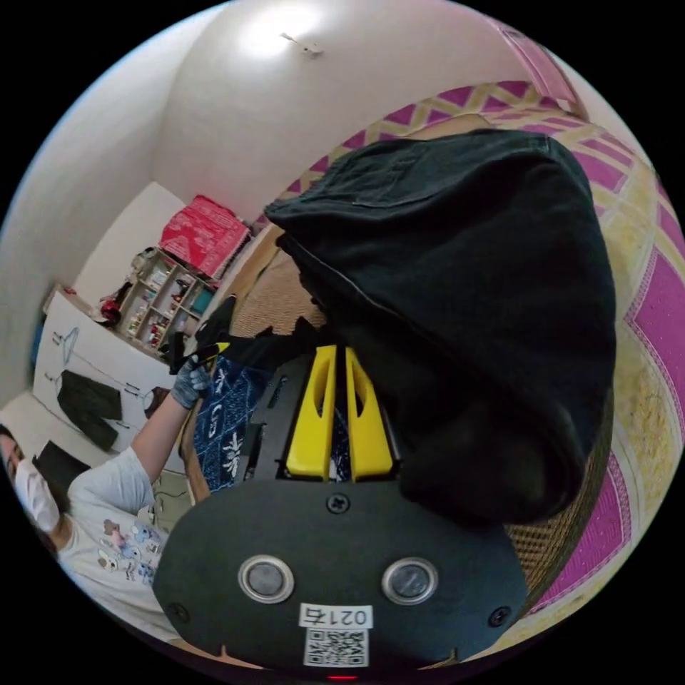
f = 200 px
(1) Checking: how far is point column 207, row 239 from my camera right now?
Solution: 1.97 m
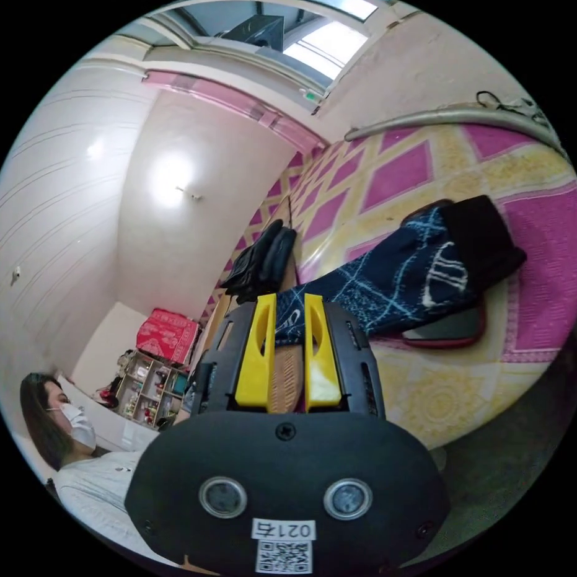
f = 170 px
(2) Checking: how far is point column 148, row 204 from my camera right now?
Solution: 1.72 m
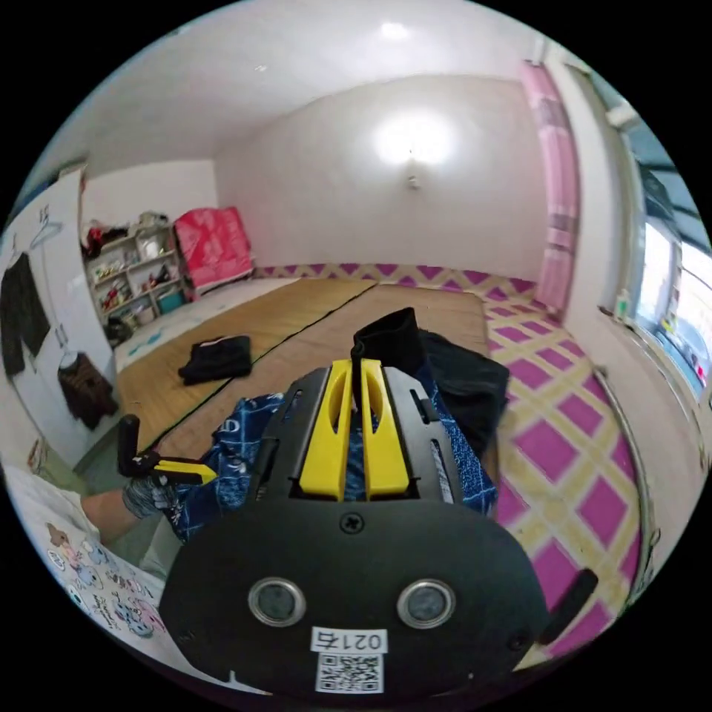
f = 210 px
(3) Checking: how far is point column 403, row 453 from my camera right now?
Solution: 0.07 m
